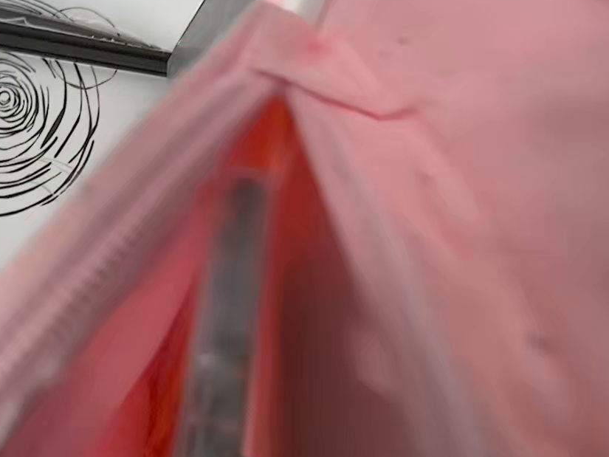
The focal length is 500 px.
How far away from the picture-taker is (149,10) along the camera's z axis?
686 millimetres

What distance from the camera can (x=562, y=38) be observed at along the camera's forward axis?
89mm

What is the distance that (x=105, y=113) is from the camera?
733 millimetres

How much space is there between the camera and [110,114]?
28.98 inches

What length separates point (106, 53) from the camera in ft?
2.396

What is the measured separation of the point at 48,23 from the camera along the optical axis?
2.236 feet

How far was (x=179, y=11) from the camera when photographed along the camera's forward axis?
693mm

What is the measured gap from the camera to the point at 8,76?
65.9 cm
